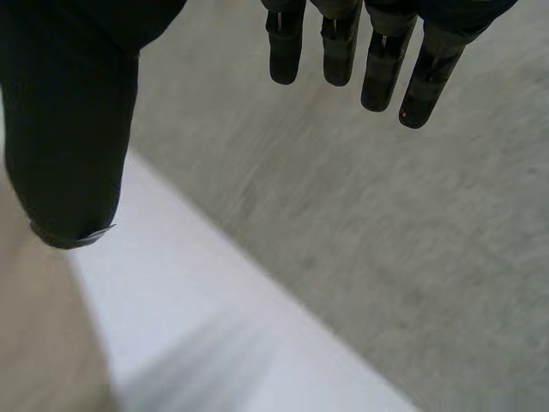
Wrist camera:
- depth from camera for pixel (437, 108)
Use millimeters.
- Approximately 582 millimetres
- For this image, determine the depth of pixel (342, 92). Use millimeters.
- Approximately 636 millimetres
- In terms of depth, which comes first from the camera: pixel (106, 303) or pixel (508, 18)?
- Pixel (106, 303)
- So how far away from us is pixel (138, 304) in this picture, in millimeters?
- Approximately 405 millimetres
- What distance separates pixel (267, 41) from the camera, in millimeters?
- Approximately 683 millimetres
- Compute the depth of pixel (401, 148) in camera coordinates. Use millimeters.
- Approximately 605 millimetres
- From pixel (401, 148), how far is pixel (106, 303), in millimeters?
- Approximately 521 millimetres
